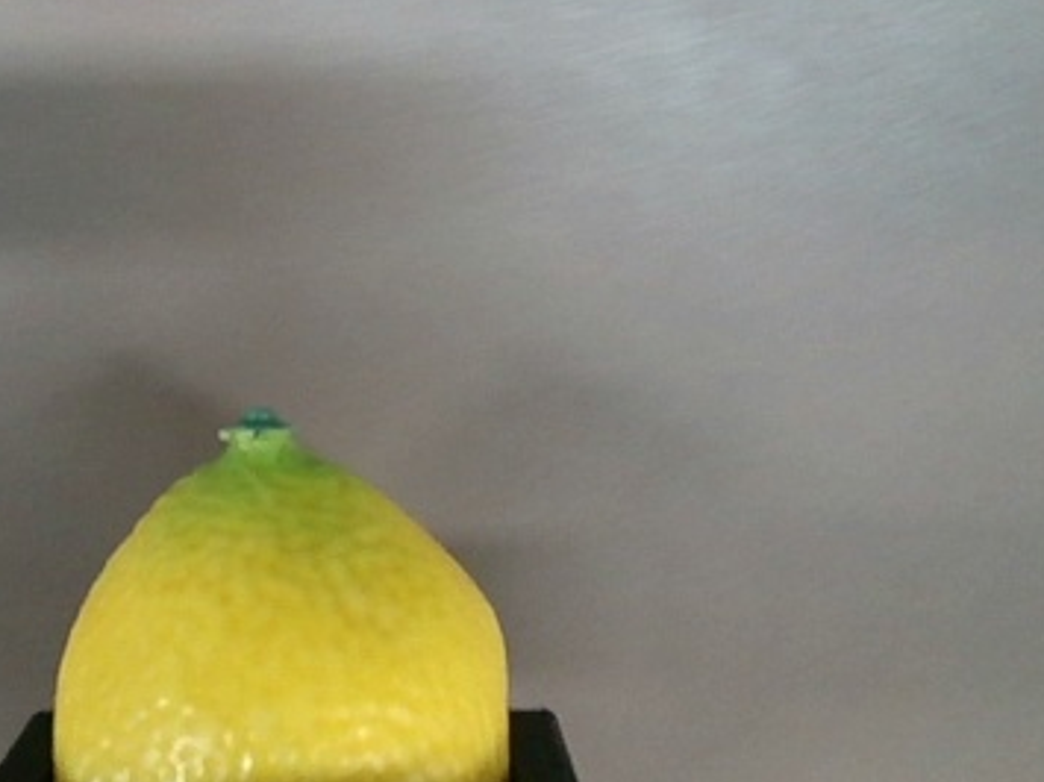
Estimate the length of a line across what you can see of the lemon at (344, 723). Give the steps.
Actual size ≈ 5.4 cm
Opposite edges: (56, 733), (503, 719)
Size in pixels = √((503 - 56)² + (733 - 719)²) = 447 px
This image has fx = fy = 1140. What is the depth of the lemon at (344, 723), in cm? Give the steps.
Distance = focal length · actual size / size in pixels = 1140 · 5.4 / 447 = 13.8 cm
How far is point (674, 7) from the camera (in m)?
0.195
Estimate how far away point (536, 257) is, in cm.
20.5
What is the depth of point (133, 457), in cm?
21.6
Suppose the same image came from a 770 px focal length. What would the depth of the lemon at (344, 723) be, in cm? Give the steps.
Distance = focal length · actual size / size in pixels = 770 · 5.4 / 447 = 9.3 cm
